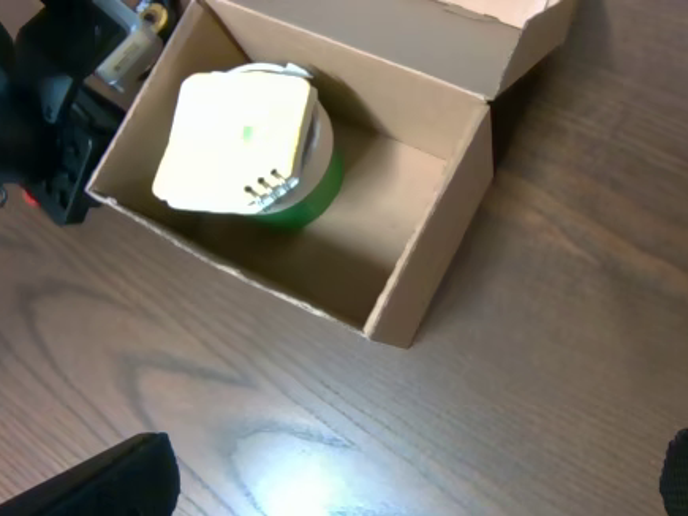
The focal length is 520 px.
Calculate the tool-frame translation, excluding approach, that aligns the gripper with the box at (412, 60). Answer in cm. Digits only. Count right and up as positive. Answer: [-0.4, 6.5]
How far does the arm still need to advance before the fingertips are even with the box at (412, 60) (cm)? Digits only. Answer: 22.2
